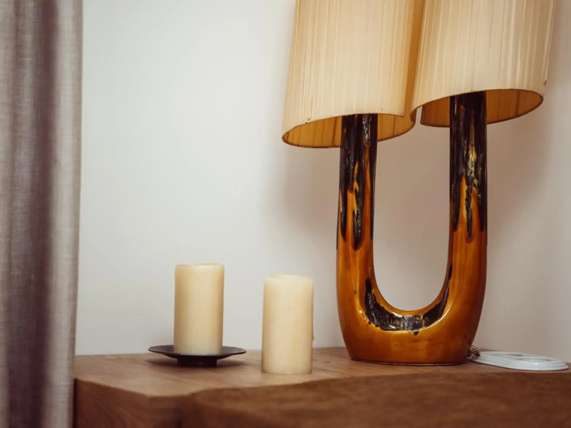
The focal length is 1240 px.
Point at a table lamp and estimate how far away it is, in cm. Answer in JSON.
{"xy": [444, 78], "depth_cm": 186.1}
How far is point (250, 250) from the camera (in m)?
2.128
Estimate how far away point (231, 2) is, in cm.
213.6
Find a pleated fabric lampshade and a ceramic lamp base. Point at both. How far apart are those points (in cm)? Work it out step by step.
Pleated fabric lampshade: pixel (490, 10), depth ≈ 184.9 cm
Ceramic lamp base: pixel (463, 263), depth ≈ 189.8 cm
Offset across the image ≈ 38.3 cm
Depth offset = 189.8 - 184.9 = 4.9 cm
Straight-line distance = sqrt(offset across the image^2 + depth offset^2) = sqrt(38.3^2 + 4.9^2) = 38.6 cm
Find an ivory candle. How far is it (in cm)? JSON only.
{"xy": [287, 325], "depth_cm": 176.6}
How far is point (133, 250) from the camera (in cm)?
202.1
